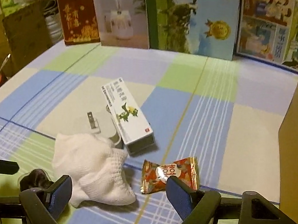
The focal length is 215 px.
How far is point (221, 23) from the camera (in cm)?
37.5
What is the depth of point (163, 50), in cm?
48.1
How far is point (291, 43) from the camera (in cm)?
33.3
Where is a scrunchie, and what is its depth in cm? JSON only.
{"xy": [35, 178], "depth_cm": 22.5}
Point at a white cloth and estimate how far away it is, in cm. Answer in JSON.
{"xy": [96, 168], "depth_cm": 22.1}
